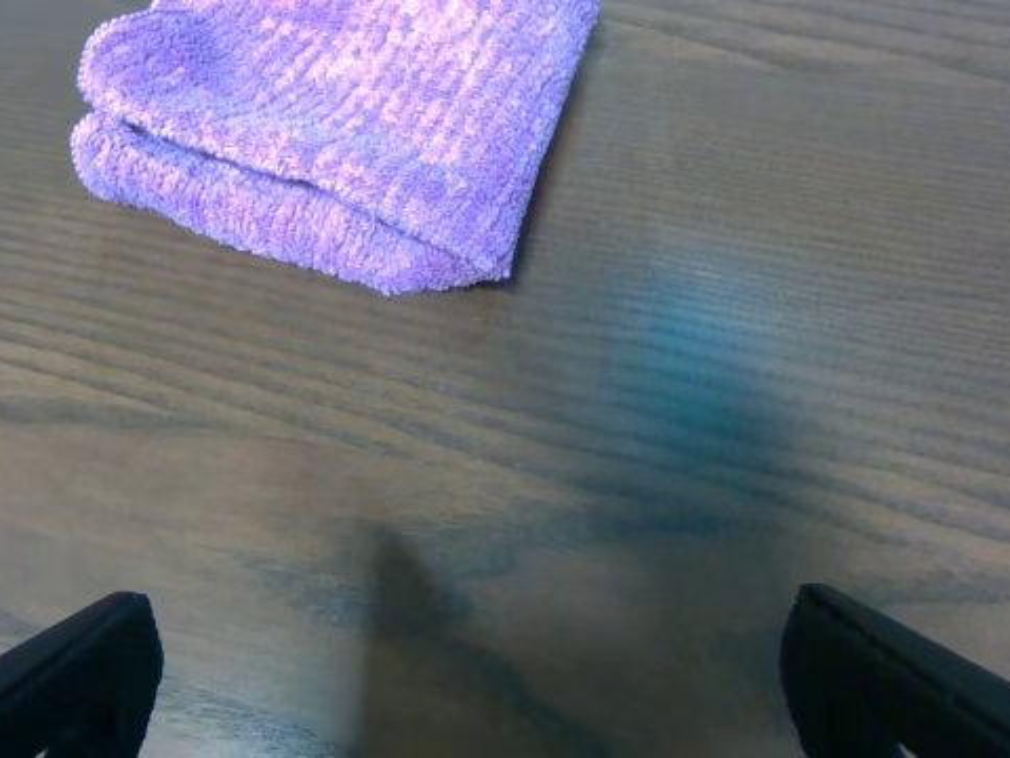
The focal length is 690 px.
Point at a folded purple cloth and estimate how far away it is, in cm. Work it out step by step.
Location: (339, 127)
Edge pixels: (72, 147), (548, 147)
Size in pixels = 548 − 72 = 476 px
Actual size ≈ 15.3 cm
Depth = focal length × actual size / size in pixels = 690 × 15.3 / 476 = 22.2 cm
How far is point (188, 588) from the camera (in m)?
0.18
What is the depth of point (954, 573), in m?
0.17
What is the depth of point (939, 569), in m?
0.17
